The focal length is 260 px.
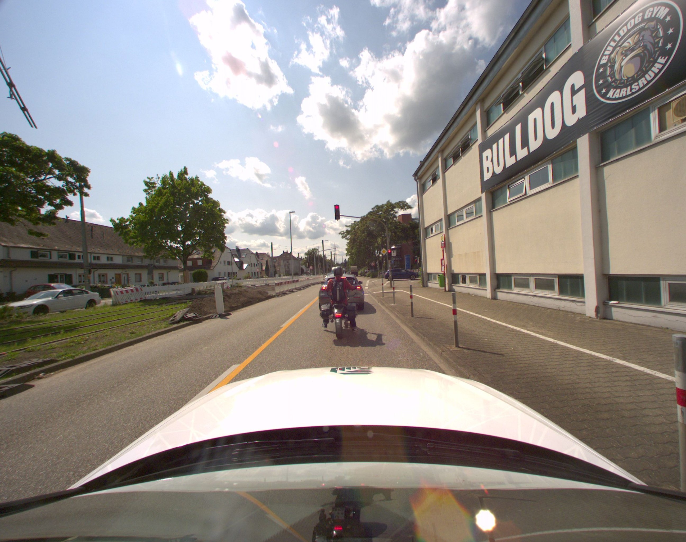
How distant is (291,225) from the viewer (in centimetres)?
2962

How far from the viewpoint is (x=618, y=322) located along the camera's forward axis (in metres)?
5.42

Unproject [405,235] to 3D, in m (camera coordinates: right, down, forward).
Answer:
(10.97, -6.50, 49.06)

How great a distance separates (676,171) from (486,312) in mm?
4572

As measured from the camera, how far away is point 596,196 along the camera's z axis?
592 centimetres

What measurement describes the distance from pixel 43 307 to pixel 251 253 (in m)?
67.7

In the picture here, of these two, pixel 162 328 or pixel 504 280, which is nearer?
pixel 162 328

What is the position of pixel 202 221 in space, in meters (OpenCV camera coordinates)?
(-13.78, -4.47, 24.40)

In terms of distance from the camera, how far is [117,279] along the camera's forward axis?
3754cm

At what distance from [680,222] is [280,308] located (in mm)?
11564

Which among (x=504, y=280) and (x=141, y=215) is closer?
(x=504, y=280)

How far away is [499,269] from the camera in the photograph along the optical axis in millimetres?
9819

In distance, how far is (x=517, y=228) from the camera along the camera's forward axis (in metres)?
8.68

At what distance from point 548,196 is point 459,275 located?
652 centimetres

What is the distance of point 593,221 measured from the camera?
594 cm

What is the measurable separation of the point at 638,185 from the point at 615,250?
133cm

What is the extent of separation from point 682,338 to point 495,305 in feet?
14.4

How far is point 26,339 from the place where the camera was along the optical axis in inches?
305

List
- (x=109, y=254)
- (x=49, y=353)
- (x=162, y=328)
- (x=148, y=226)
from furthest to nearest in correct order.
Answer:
(x=109, y=254)
(x=148, y=226)
(x=162, y=328)
(x=49, y=353)

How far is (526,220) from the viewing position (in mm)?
8221

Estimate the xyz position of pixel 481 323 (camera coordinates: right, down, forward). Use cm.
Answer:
(329, 130, 630)

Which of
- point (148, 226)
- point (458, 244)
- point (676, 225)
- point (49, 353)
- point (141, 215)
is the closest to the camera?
point (676, 225)

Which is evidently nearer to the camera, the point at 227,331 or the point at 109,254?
the point at 227,331
